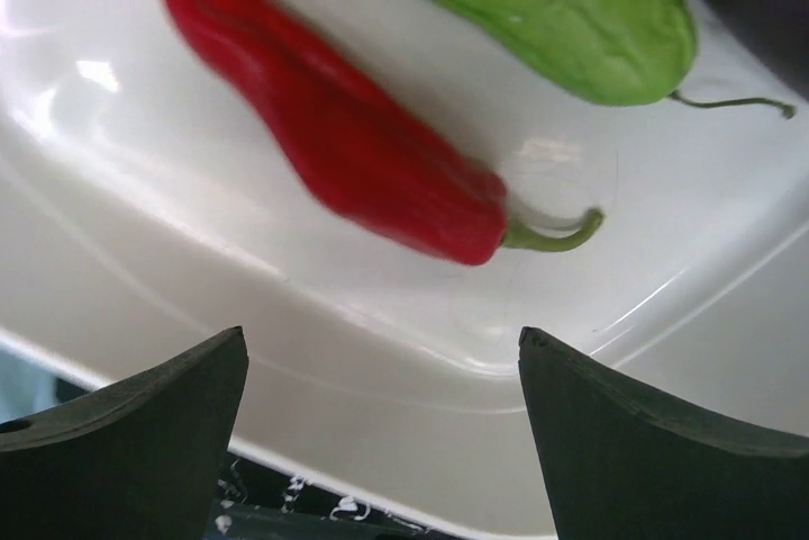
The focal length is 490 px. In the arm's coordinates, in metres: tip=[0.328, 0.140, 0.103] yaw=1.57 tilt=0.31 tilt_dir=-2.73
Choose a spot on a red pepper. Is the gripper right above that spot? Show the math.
Red pepper: at (381, 169)
Where the gripper would land: (391, 212)
Error right in the image ≈ 0.001 m
Error up in the image ≈ 0.036 m
Image right, in the arm's axes = (cos(yaw), sin(yaw)) = (cos(1.57), sin(1.57)) = (0.001, 1.000)
Image up, in the arm's axes = (-sin(yaw), cos(yaw)) = (-1.000, 0.001)
Move = error right × image right + error up × image up = 0.001 × (0.001, 1.000) + 0.036 × (-1.000, 0.001) = (-0.036, 0.001) m
Goal = tip + move = (0.328, 0.140) + (-0.036, 0.001) = (0.292, 0.141) m
Distance to move = √((-0.036)² + 0.001²) = 0.036 m
Lined up (within 0.02 m)? 0.036 ≥ 0.02, so no
